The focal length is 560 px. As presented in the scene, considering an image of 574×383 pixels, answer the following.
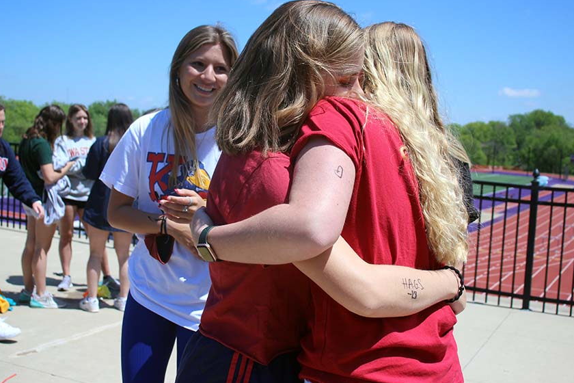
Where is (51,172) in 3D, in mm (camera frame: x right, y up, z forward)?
(-2423, 194, 5730)

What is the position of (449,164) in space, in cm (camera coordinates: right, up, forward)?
(44, 7, 153)

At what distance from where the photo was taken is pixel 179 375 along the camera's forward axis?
1474 millimetres

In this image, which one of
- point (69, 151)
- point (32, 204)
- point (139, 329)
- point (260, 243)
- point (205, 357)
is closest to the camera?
point (260, 243)

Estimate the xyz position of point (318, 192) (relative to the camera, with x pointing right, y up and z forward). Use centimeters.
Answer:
(7, 0, 115)

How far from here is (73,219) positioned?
20.3 feet

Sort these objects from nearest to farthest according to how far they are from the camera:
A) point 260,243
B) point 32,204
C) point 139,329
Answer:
1. point 260,243
2. point 139,329
3. point 32,204

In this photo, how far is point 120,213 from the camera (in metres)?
2.51

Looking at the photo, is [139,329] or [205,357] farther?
[139,329]

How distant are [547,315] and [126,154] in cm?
527

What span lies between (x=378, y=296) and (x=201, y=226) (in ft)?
1.53

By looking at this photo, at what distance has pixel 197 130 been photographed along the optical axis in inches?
103

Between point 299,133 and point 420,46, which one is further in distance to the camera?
point 420,46

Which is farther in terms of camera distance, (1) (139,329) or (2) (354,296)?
(1) (139,329)

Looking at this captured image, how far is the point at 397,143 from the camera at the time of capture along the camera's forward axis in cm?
131

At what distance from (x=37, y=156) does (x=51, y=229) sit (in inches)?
32.0

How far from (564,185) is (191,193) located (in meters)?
73.9

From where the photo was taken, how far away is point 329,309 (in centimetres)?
131

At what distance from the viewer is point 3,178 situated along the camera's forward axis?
4889 mm

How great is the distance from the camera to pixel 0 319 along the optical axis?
4.48 m

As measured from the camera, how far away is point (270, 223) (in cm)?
118

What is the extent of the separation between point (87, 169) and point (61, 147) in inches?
24.6

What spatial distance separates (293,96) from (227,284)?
0.49m
